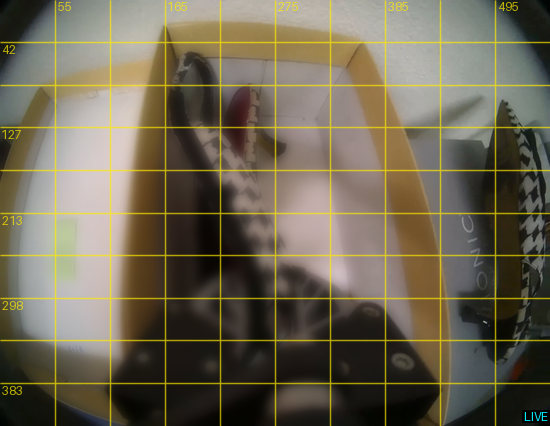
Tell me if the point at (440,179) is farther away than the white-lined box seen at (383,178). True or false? true
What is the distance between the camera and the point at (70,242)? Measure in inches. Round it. roughly 6 inches
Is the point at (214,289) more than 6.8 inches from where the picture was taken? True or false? false
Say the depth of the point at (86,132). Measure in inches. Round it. roughly 7 inches
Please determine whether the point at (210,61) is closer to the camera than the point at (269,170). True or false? true
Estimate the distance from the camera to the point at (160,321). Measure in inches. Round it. roughly 3 inches
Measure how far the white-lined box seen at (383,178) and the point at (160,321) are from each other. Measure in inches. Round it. roughly 6 inches
